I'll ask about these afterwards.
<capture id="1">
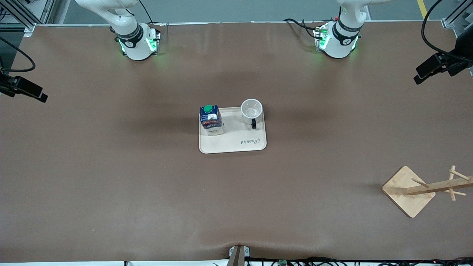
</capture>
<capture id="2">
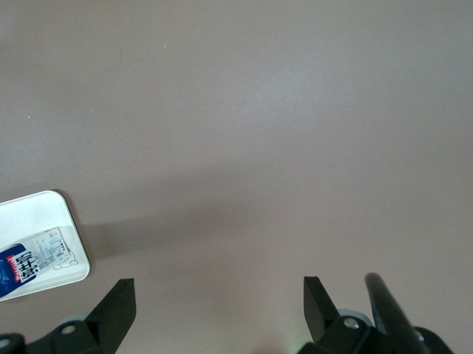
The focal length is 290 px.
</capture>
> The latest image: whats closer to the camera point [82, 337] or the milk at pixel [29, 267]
point [82, 337]
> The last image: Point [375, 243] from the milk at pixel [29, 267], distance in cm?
70.5
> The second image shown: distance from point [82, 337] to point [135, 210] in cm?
56.0
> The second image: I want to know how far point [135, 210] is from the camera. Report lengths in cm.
63.1
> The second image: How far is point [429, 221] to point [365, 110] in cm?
29.0
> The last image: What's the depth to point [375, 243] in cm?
64.3
